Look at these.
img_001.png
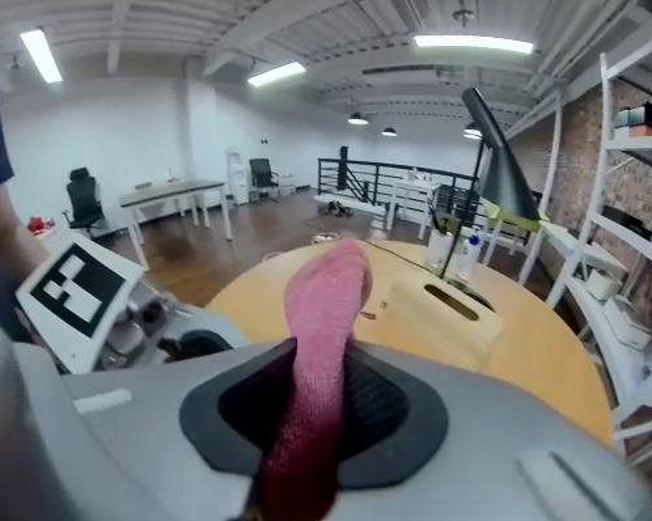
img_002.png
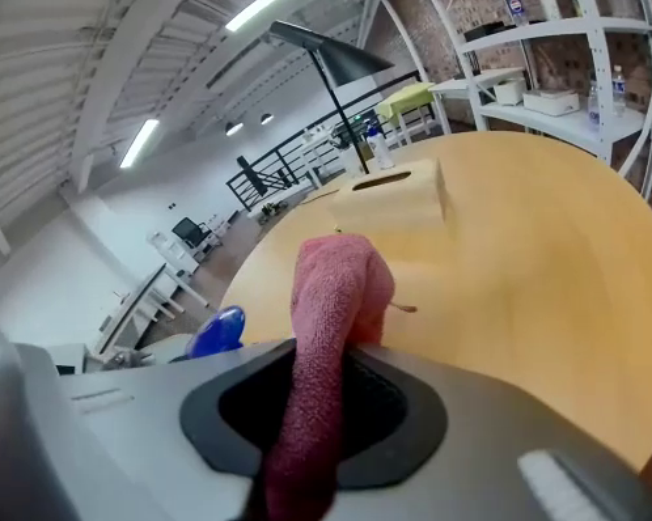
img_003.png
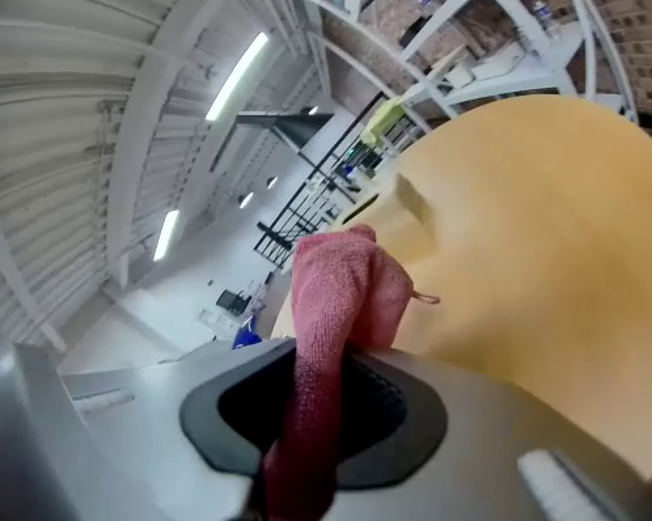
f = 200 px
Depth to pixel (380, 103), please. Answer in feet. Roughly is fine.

9 ft

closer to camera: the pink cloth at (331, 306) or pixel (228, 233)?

The pink cloth at (331, 306)

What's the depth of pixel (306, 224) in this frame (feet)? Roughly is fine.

13 ft

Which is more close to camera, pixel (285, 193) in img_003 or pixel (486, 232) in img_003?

Pixel (486, 232) in img_003

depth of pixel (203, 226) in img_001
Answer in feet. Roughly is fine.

9 ft

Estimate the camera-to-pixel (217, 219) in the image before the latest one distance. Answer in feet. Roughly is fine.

13 ft

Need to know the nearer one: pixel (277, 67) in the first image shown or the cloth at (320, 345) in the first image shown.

The cloth at (320, 345) in the first image shown

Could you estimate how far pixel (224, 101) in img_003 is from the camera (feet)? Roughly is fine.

6 ft

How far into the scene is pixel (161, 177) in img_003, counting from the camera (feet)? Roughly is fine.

8 ft

